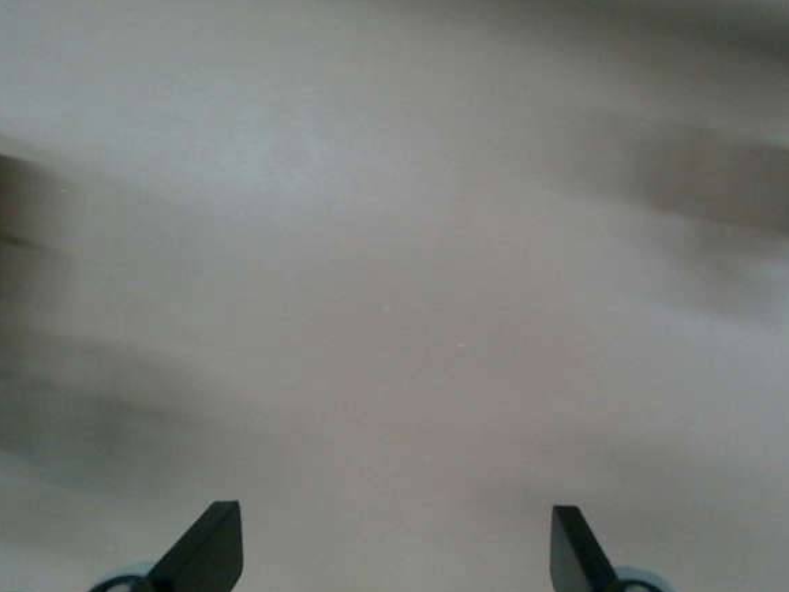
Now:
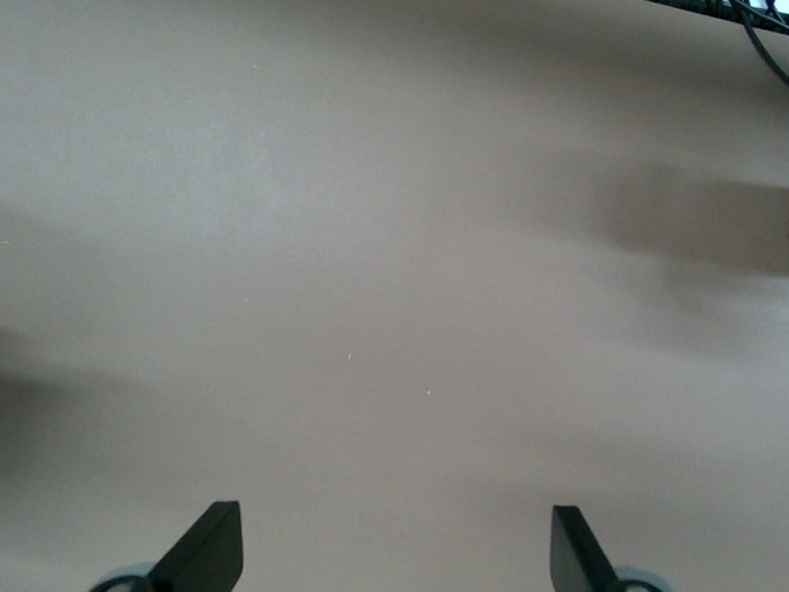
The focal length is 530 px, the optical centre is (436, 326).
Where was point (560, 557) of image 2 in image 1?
on the gripper
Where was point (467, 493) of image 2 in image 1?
[495, 446]
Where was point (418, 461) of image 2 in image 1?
[448, 414]
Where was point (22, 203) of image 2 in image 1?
[77, 157]
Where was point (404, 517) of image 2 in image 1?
[433, 468]
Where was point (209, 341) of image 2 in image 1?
[251, 293]
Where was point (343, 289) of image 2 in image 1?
[380, 245]
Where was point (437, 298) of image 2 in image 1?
[471, 255]
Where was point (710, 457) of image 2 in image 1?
[735, 419]
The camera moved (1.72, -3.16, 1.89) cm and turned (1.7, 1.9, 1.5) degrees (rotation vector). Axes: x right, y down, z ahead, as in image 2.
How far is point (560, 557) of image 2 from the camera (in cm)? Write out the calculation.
Match in image 1: it moves with the camera, so can't triangulate
Depth ≈ 13.8 cm
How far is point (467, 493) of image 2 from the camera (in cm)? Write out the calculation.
Match in image 1: (495, 446)
Lens distortion: small
Without the rotation = (495, 446) rotated by (-1.7, -1.9, -1.5) degrees = (481, 461)
Shift in y = 461 − 493 = -32 px
Pixels from centre = 461 − 326 = 135 px
Depth = (focal length × move down − pixels from centre × move ahead) / shift = (530 × (-3.16) − 135 × 1.89) / (-32) = (-1674.8 − 255.15) / (-32) = -1929.95 / (-32) = 60.3 cm
